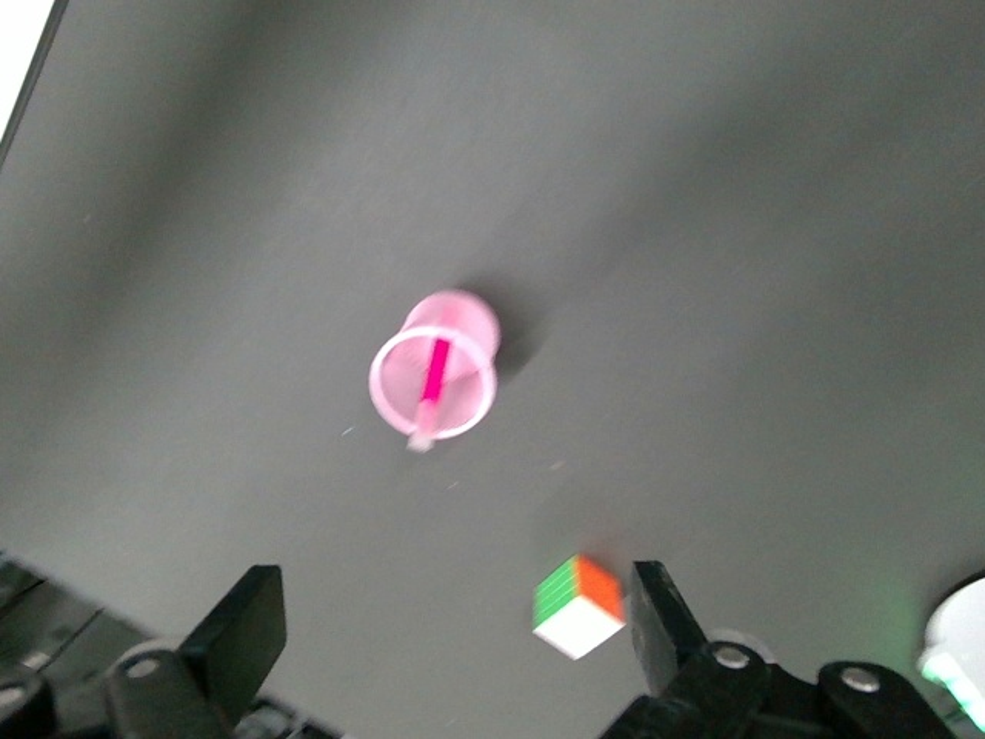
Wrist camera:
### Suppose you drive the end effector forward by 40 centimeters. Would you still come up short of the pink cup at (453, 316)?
nope

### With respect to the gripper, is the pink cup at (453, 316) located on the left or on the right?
left

